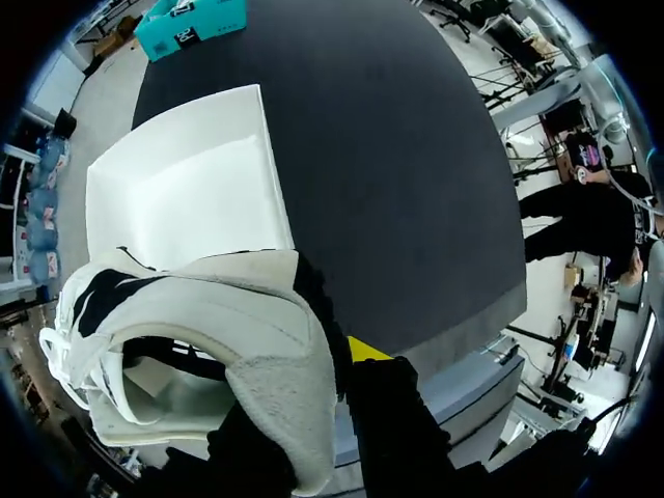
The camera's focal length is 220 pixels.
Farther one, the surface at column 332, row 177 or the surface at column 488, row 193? The surface at column 488, row 193
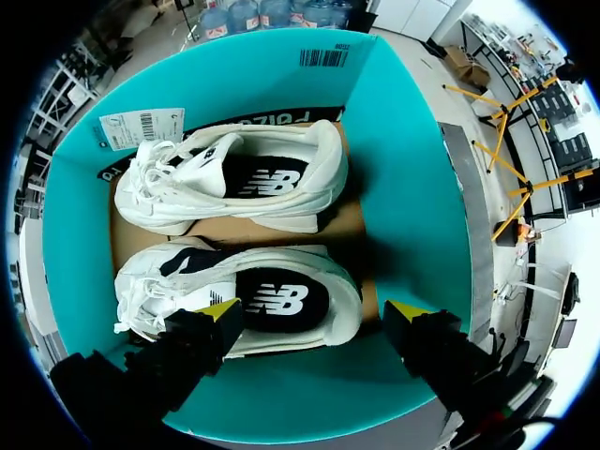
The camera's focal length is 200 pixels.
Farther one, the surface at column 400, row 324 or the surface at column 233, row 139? The surface at column 233, row 139
